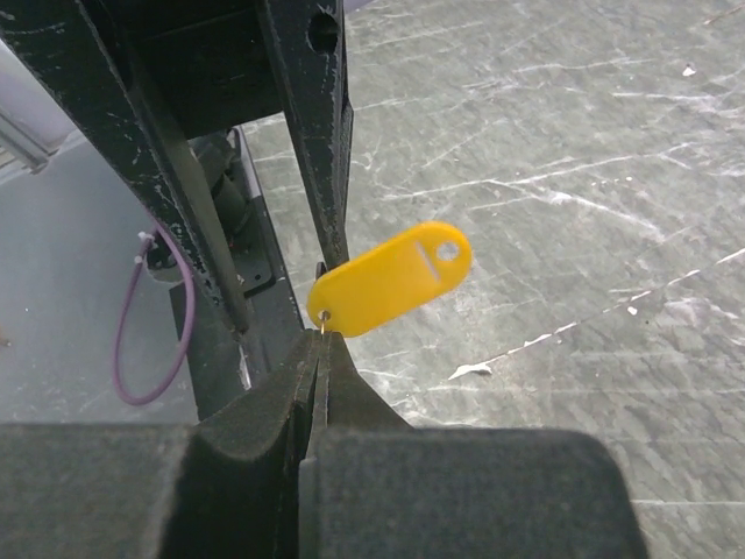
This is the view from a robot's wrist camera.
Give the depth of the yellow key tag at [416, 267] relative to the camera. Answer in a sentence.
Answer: It's 13.8 centimeters away.
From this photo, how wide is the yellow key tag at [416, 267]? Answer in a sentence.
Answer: It's about 2.1 centimeters across.
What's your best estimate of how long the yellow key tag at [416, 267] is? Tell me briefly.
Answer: Somewhere around 4.9 centimeters.
